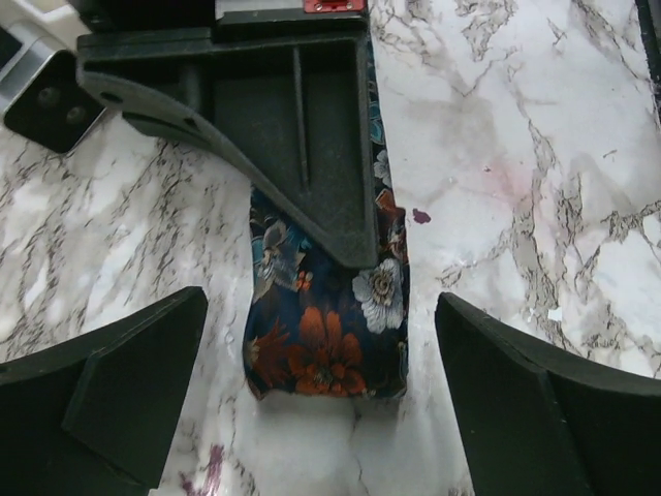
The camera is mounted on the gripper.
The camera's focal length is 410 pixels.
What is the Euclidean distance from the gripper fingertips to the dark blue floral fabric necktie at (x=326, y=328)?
0.021 m

